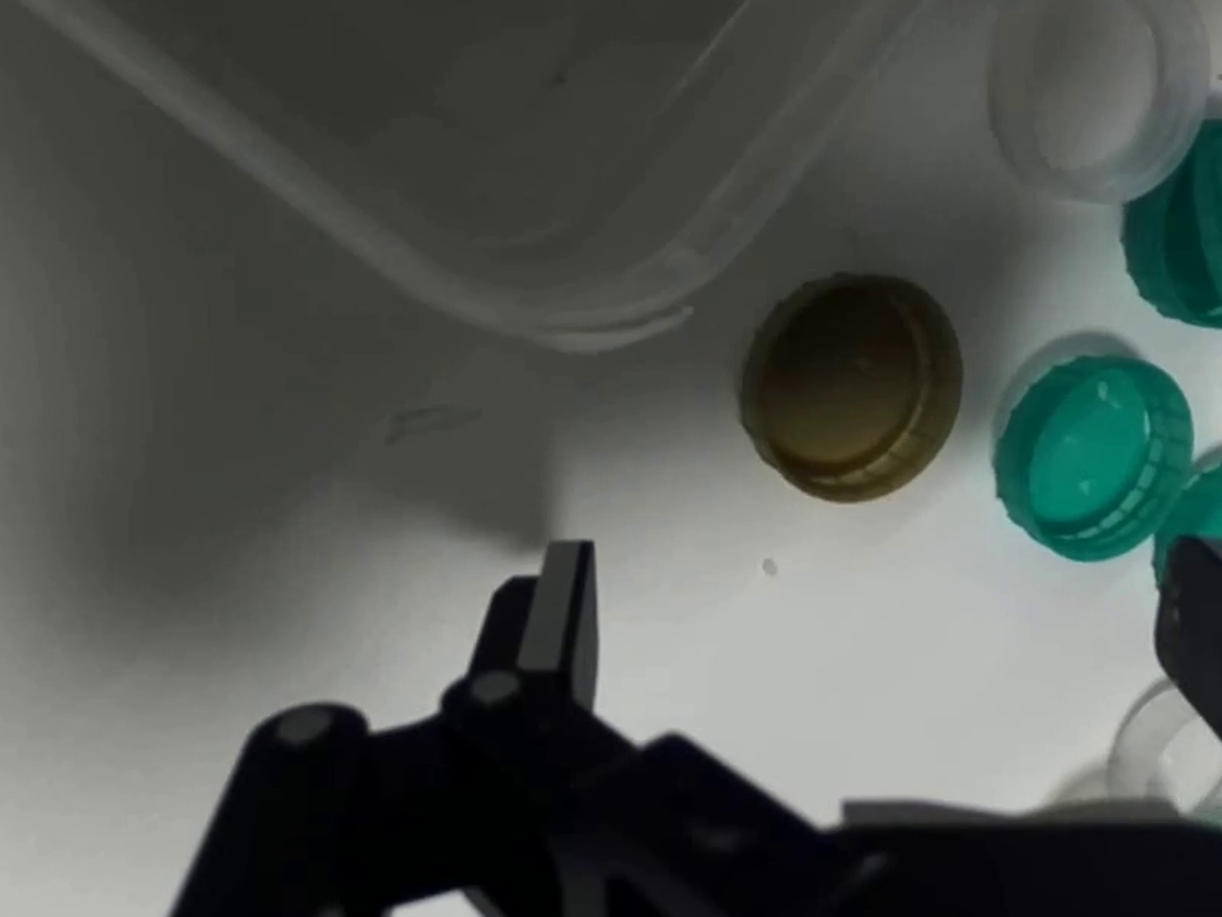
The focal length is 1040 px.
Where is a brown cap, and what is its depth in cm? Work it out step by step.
Location: (852, 376)
Opposite edges: (851, 276), (851, 501)
Apparent size = 501 - 276 = 225 px
Real size: about 4.0 cm
Depth = focal length * real size / apparent size = 1040 * 4.0 / 225 = 18.5 cm
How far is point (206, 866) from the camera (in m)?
0.088
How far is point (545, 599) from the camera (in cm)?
13.8
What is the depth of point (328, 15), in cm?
14.5
